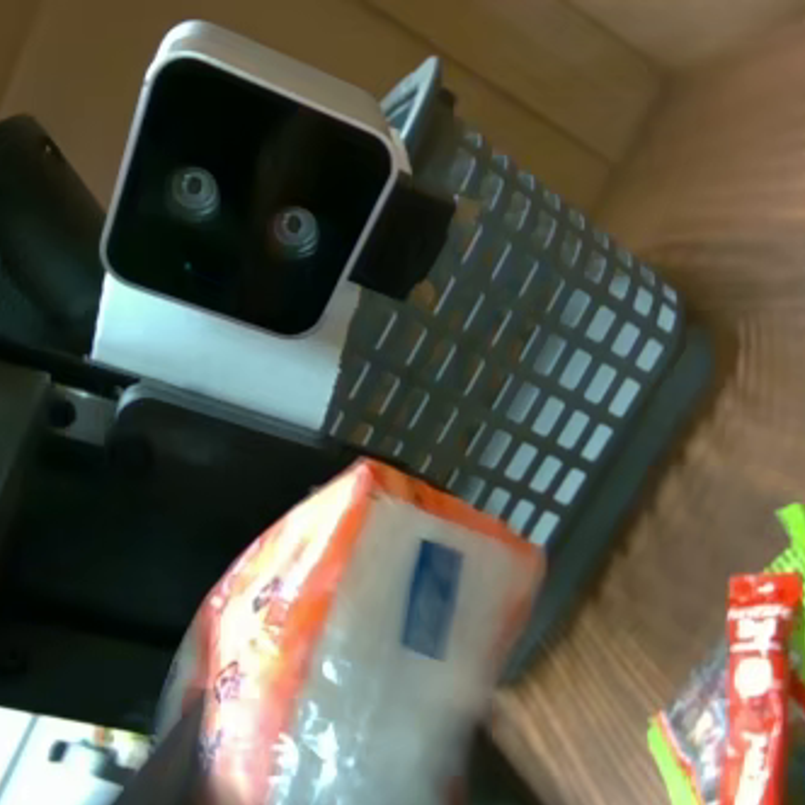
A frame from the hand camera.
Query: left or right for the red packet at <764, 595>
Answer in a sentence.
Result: The red packet at <764, 595> lies to the gripper's right.
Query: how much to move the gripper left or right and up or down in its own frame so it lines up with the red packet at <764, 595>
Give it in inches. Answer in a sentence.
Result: The in-plane displacement from the gripper axis to the red packet at <764, 595> amounts to 8.3 in to the right and 6.2 in down.
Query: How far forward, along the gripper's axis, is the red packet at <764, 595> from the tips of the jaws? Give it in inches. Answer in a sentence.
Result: Along the tool axis, the red packet at <764, 595> sits beyond the tool tip by 9.6 in.
